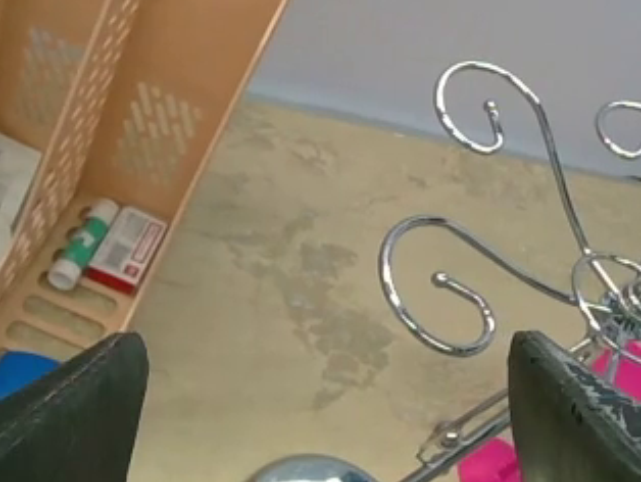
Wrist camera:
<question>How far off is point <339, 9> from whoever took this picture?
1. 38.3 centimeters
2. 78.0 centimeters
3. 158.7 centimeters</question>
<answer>2. 78.0 centimeters</answer>
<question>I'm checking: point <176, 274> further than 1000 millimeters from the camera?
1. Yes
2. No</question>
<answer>2. No</answer>
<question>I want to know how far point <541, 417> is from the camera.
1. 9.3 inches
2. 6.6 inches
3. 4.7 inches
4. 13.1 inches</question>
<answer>3. 4.7 inches</answer>
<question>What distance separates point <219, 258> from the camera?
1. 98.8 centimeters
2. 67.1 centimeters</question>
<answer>2. 67.1 centimeters</answer>
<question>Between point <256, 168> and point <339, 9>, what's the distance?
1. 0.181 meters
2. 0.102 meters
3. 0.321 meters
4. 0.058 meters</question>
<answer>1. 0.181 meters</answer>
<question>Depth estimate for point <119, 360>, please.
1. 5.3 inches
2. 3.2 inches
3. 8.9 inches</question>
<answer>1. 5.3 inches</answer>
